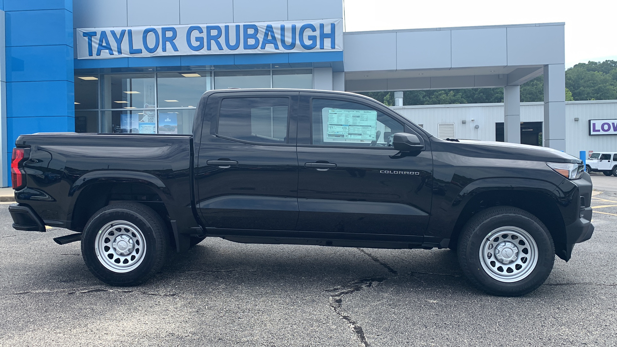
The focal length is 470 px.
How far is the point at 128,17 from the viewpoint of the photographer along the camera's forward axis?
52.1 ft

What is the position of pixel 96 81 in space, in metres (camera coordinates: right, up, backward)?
(-7.86, 3.41, -17.27)

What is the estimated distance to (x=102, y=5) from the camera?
15.9 metres

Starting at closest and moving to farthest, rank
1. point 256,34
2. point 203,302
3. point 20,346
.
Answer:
point 20,346 < point 203,302 < point 256,34

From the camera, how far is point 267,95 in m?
4.84

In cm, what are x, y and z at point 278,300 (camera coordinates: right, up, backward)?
(-27, -116, -425)

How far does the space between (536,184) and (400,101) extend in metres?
43.6

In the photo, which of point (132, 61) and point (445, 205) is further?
point (132, 61)

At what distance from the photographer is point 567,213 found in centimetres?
432

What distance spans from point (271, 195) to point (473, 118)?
34.8 m

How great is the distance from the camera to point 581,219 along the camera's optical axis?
14.5ft

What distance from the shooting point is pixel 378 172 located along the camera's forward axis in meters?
4.44

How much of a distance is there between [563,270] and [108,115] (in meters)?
16.2

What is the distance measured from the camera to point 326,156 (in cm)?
452

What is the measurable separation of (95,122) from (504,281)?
16.5 meters

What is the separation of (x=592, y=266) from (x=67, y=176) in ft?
19.4

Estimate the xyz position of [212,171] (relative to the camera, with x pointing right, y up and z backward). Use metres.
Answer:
(-0.95, 0.02, -4.60)

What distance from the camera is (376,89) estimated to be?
23266mm

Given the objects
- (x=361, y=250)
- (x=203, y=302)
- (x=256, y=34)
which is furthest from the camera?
(x=256, y=34)

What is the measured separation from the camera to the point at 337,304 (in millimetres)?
4141

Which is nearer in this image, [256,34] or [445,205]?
[445,205]

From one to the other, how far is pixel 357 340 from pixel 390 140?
2014mm

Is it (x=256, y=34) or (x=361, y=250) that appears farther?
(x=256, y=34)
